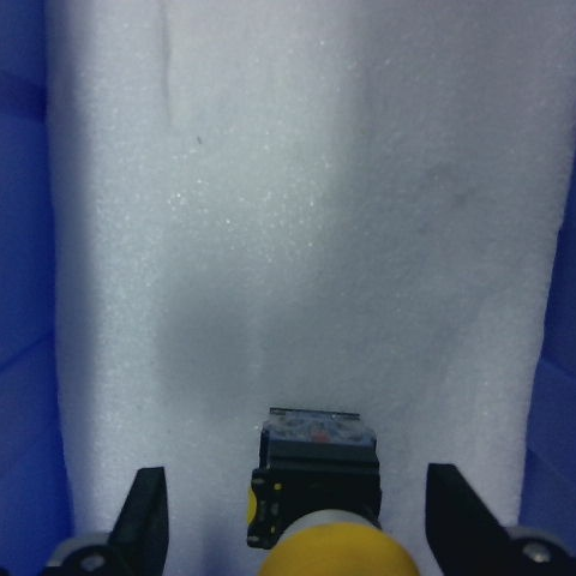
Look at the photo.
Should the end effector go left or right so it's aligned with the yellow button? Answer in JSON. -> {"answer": "left"}
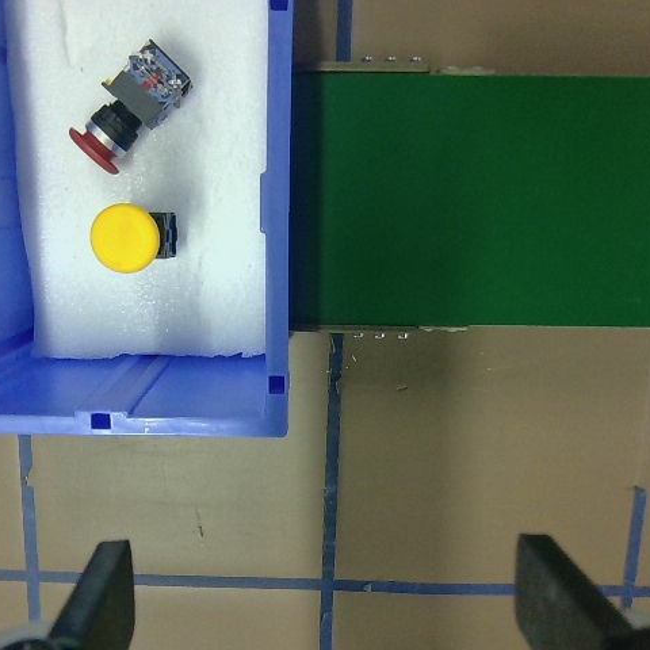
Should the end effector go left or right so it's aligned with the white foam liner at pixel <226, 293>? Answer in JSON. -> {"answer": "left"}
